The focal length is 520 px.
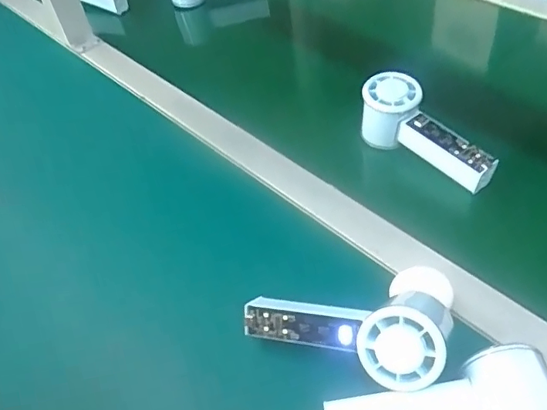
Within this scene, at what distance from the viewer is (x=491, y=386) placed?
0.325 m

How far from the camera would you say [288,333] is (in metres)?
0.391

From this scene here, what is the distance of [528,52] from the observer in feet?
2.936

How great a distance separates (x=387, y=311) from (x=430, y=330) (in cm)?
2.9

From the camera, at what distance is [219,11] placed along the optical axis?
0.874 metres

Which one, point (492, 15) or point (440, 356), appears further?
point (492, 15)

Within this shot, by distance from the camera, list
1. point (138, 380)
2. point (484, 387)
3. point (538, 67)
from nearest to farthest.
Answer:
point (484, 387), point (538, 67), point (138, 380)

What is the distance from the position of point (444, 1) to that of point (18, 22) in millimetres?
707

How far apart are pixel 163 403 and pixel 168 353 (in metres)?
0.112

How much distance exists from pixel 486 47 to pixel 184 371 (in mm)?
778

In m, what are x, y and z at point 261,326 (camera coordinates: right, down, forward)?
(-0.009, 0.095, 0.399)

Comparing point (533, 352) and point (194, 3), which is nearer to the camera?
point (533, 352)

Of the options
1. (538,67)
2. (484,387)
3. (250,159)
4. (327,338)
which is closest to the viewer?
(484,387)

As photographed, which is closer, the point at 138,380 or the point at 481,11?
the point at 481,11

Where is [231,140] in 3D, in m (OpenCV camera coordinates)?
(-0.049, -0.074, 0.638)

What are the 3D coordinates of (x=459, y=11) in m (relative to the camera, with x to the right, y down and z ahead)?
(0.297, -0.304, 0.868)

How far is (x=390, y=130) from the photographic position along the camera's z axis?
545 millimetres

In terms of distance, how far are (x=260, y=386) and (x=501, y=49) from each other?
701mm

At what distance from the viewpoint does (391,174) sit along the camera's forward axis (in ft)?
2.071

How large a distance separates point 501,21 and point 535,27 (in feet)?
0.273

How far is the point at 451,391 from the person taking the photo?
334 mm

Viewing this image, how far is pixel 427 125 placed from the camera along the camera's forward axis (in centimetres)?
52.0

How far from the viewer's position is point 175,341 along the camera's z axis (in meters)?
0.989
